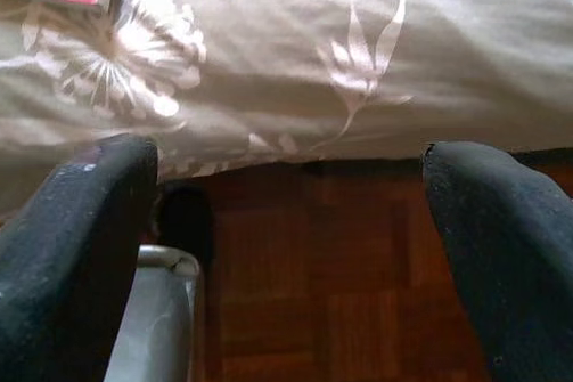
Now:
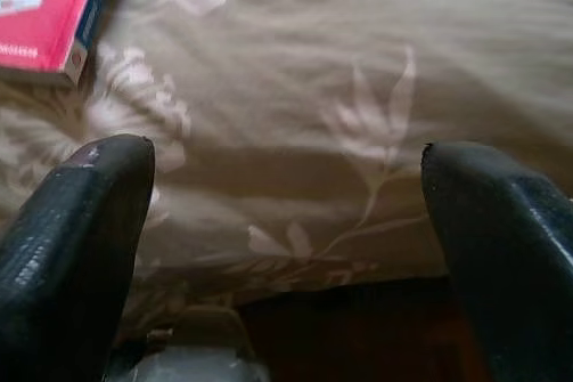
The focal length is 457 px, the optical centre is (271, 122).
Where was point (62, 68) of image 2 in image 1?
[95, 1]
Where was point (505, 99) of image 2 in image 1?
[477, 47]
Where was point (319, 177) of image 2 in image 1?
[310, 99]
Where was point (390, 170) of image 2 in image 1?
[368, 98]
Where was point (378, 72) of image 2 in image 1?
[371, 15]
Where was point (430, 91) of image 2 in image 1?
[414, 36]
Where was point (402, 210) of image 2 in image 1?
[376, 126]
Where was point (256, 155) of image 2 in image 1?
[260, 80]
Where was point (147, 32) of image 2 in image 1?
out of view
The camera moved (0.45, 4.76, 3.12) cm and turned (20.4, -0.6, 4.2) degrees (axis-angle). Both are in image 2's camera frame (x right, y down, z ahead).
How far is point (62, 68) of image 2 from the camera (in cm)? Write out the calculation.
In image 1: (95, 1)
Lens distortion: small
Without the rotation = (95, 1) rotated by (-20.4, 0.6, -4.2) degrees = (102, 179)
Disparity in y = 179 - 68 = 111 px
Pixels from centre = 179 - 122 = 57 px
Depth = (focal length * move down - pixels from centre * move ahead) / disparity = (457 * 4.76 - 57 * 3.12) / 111 = (2175.32 - 177.84) / 111 = 1997.48 / 111 = 18.0 cm
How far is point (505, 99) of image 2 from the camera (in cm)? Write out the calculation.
In image 1: (477, 47)
Lens distortion: small
Without the rotation = (477, 47) rotated by (-20.4, 0.6, -4.2) degrees = (483, 196)
Disparity in y = 196 - 99 = 97 px
Pixels from centre = 196 - 122 = 74 px
Depth = (focal length * move down - pixels from centre * move ahead) / disparity = (457 * 4.76 - 74 * 3.12) / 97 = (2175.32 - 230.88) / 97 = 1944.44 / 97 = 20.0 cm
